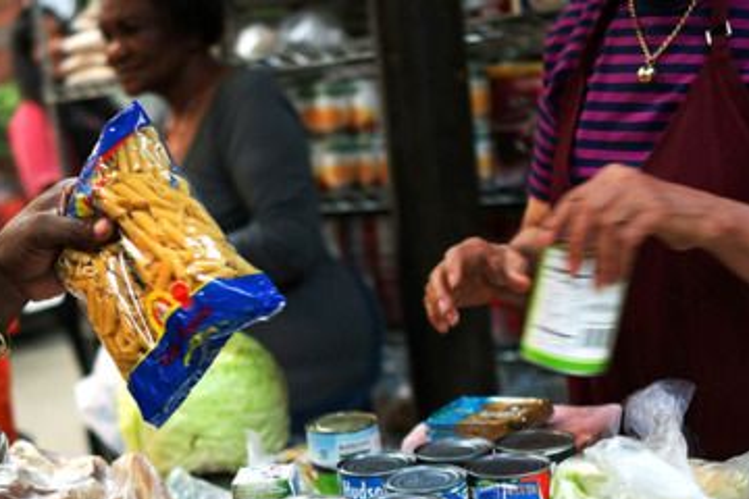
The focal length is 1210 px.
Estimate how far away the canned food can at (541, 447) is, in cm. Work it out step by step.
Edge pixels: (505, 436), (577, 451)
Real size ~ 8.6 cm
Size in the image = sqrt((577 - 505)**2 + (451 - 436)**2) = 74 px
Distance from the camera = focal length * real size / size in the image = 1210 * 8.6 / 74 = 140.6 cm
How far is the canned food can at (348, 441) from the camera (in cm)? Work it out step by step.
Edge pixels: (305, 440), (381, 440)
Real size ~ 10.3 cm
Size in the image = 381 - 305 = 76 px
Distance from the camera = focal length * real size / size in the image = 1210 * 10.3 / 76 = 164.0 cm
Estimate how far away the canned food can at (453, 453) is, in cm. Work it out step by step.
Edge pixels: (416, 449), (489, 453)
Real size ~ 8.5 cm
Size in the image = sqrt((489 - 416)**2 + (453 - 449)**2) = 73 px
Distance from the camera = focal length * real size / size in the image = 1210 * 8.5 / 73 = 140.9 cm
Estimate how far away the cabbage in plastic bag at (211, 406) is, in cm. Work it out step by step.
Edge pixels: (117, 404), (287, 404)
Real size ~ 29.3 cm
Size in the image = 287 - 117 = 170 px
Distance from the camera = focal length * real size / size in the image = 1210 * 29.3 / 170 = 208.5 cm
